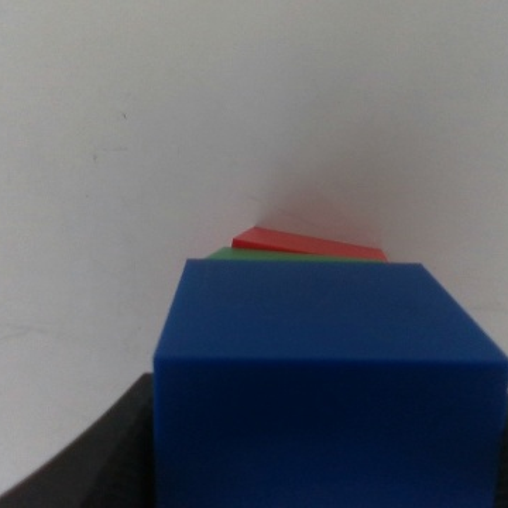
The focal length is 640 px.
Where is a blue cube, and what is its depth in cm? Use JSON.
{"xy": [332, 376], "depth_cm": 9.7}
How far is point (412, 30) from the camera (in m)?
0.233
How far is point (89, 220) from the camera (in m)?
0.245
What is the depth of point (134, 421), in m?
0.096
